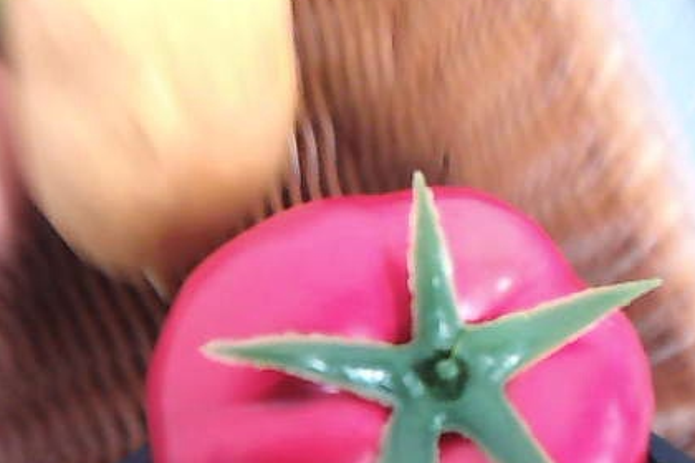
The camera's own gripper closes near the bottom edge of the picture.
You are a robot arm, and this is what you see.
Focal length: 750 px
Check the wrist cam and decide if the hand goes up or down to aim at the glossy red tomato at column 409, row 415.
=> Up.
Is the gripper currently to the right of the orange-brown fruit at column 144, row 52, so that it must move left? True or false?
=> True.
Up-down offset from the TCP line to the orange-brown fruit at column 144, row 52, per the wrist camera? Roughly is fine.
=> Up by 59 millimeters.
